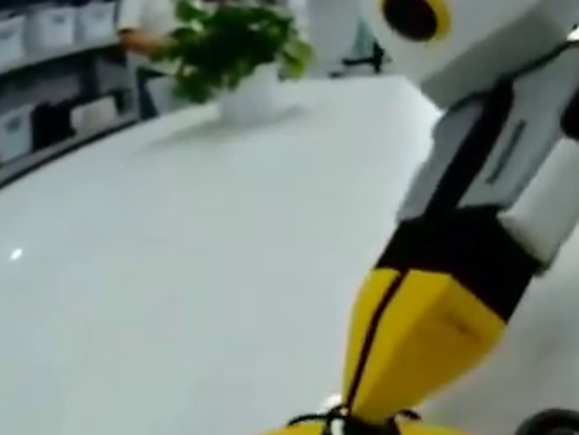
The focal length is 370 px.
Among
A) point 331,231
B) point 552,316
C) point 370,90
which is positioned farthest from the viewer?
point 370,90

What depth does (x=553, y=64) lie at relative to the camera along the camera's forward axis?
9.1cm

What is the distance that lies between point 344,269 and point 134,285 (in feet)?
0.515

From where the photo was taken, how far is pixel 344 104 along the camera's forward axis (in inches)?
35.98

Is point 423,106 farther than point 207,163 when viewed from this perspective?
Yes

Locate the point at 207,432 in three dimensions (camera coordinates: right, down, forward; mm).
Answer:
(-40, 92, 140)

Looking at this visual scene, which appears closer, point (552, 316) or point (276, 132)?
point (552, 316)

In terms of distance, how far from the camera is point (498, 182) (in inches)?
3.50

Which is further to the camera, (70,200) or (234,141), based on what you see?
(234,141)

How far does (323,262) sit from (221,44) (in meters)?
0.602

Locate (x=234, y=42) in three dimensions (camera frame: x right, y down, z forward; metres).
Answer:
(-0.121, -0.353, 0.685)

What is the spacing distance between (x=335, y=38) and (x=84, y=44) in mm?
3656

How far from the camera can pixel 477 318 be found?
0.267 feet

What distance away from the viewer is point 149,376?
17.5cm

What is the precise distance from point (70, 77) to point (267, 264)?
8.891 ft

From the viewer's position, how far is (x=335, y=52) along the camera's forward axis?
4.702 meters

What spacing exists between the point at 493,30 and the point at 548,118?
38 mm

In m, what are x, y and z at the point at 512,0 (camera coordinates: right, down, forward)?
(0.065, -0.071, 0.085)

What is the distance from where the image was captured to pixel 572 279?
18.8 centimetres

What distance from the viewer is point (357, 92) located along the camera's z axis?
3.708 feet

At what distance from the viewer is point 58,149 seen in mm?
1866

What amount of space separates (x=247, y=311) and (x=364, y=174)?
9.49 inches

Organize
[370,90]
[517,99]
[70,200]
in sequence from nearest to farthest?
[517,99] < [70,200] < [370,90]
